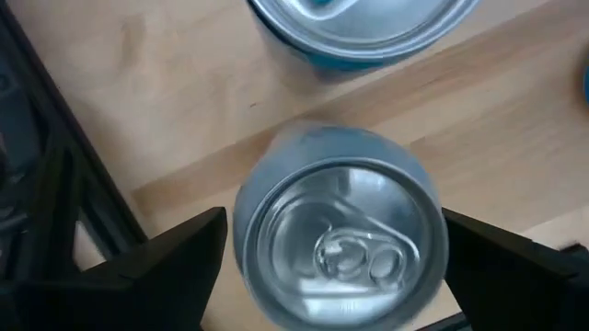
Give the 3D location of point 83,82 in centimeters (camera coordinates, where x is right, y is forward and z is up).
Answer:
(-13.2, 18.2, 5.3)

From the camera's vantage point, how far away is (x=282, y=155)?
0.080 meters

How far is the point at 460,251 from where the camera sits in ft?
0.265

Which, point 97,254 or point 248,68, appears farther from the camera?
point 97,254

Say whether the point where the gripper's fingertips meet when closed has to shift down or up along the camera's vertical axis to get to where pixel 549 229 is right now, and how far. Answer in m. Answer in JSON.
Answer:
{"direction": "down", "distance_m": 0.025}

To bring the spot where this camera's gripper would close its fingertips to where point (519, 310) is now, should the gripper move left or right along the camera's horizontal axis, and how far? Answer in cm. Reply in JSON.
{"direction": "right", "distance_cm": 3.7}

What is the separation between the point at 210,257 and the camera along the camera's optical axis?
90 mm

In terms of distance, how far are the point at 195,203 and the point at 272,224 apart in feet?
0.456

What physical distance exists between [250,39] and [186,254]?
143mm

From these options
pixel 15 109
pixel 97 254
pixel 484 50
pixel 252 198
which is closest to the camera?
pixel 252 198

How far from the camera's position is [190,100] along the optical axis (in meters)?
0.186

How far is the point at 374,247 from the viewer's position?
7.6 centimetres

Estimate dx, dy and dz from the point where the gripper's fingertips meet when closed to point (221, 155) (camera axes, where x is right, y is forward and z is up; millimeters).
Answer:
(-59, 83, 27)

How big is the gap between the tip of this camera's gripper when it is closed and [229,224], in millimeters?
108

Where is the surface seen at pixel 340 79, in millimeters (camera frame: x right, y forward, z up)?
(27, 184, 55)

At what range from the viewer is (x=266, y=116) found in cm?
18.9

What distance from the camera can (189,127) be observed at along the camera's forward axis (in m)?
0.189

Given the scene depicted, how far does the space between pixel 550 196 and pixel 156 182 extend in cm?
26.8

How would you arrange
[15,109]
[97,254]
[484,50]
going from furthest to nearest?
1. [97,254]
2. [484,50]
3. [15,109]

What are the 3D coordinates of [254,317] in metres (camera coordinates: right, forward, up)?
(-0.031, 0.217, -0.110)

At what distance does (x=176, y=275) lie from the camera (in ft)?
0.232

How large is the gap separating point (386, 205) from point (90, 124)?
194 millimetres

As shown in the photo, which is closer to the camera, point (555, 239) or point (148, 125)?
point (148, 125)

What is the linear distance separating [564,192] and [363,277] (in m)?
0.209

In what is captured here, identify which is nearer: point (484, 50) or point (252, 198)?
point (252, 198)

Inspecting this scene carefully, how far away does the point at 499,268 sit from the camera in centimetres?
6.8

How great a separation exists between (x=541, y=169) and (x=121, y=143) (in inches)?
10.98
